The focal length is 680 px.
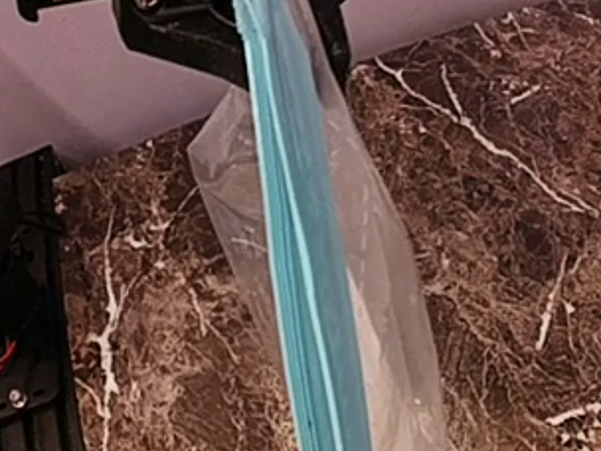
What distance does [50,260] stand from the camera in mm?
581

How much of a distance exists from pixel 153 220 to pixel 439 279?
0.256 meters

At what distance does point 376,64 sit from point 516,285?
30.1 centimetres

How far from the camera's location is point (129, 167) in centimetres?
64.3

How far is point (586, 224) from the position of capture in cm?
49.4

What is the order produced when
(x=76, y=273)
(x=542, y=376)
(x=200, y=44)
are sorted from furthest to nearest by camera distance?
(x=76, y=273) > (x=542, y=376) > (x=200, y=44)

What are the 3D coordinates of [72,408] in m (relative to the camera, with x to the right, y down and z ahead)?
(-0.173, 0.136, 0.478)

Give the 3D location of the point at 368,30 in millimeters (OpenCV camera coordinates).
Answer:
(72, -211, 713)

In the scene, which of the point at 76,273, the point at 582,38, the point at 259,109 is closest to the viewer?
the point at 259,109

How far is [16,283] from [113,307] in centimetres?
8.1

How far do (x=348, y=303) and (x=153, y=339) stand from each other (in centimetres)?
41.7

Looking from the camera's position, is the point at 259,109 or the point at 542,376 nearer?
the point at 259,109

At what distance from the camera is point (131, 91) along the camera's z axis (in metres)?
0.684

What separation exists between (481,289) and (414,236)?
7.2 cm

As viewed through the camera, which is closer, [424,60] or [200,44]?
[200,44]

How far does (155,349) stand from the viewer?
497mm

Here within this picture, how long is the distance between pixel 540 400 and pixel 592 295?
0.303ft

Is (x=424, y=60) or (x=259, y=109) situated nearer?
(x=259, y=109)

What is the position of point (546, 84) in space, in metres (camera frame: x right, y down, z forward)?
(0.234, -0.136, 0.608)

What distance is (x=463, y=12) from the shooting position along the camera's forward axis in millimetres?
734

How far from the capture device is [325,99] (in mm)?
112

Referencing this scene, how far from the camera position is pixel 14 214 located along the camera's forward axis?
1.540 feet

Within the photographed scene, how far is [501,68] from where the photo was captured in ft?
2.082
